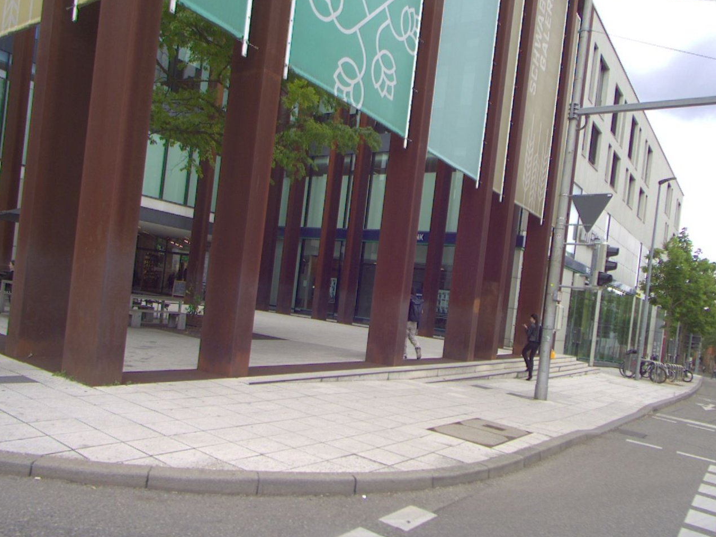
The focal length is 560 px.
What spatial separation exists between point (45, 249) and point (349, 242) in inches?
724

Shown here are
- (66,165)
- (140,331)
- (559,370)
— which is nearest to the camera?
(66,165)

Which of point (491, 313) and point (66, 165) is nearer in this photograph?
point (66, 165)

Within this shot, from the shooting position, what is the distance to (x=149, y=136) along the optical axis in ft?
22.8

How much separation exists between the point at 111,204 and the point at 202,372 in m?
2.84

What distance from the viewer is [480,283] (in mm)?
14699

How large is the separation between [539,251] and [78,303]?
15.5 metres

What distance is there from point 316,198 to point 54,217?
2323cm

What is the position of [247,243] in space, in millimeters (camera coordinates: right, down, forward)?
(-1594, -336, 8149)

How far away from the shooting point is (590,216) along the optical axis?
35.9 ft

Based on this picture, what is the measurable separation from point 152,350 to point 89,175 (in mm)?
4151

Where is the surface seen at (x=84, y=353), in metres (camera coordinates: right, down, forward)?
(-3.18, 0.97, 6.58)

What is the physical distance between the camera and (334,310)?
2826 centimetres

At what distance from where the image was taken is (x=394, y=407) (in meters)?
7.60

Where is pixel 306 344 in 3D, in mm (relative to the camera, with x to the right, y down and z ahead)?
(-1343, 1957, 14676)

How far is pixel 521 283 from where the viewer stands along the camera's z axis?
1908 cm

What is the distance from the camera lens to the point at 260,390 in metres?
7.51

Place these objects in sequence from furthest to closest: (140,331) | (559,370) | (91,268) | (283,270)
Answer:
(283,270), (559,370), (140,331), (91,268)

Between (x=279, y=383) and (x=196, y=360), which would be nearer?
(x=279, y=383)

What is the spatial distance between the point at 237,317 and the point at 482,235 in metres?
8.40

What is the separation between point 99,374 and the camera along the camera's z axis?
21.3 ft

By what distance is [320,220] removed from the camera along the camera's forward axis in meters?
30.0

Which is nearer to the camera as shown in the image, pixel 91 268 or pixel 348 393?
pixel 91 268
